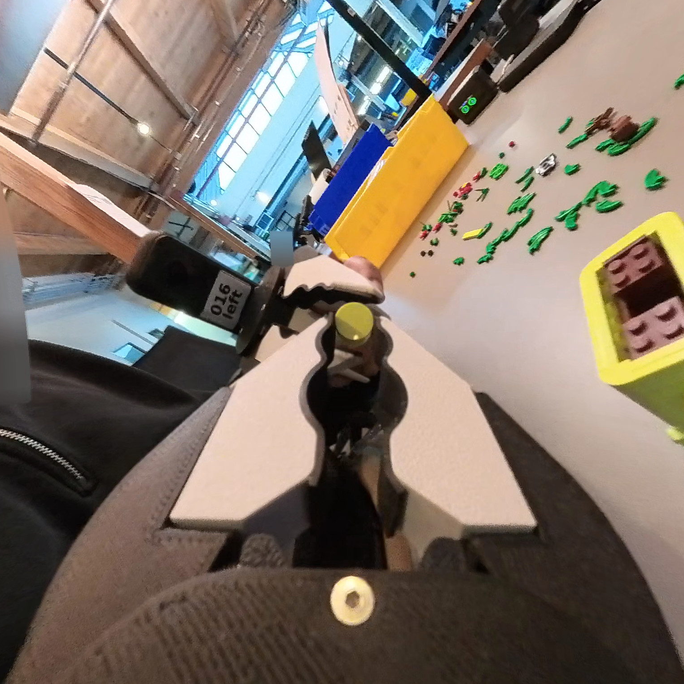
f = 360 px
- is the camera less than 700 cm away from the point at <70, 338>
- yes
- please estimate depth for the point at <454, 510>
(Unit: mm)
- Around 64 mm.
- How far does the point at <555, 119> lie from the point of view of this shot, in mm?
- I'd say 375 mm.
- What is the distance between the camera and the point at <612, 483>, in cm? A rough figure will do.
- Approximately 13 cm.
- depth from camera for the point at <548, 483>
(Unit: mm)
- Somewhere near 68 mm.
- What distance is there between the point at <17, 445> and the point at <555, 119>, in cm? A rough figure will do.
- That's roughly 53 cm.
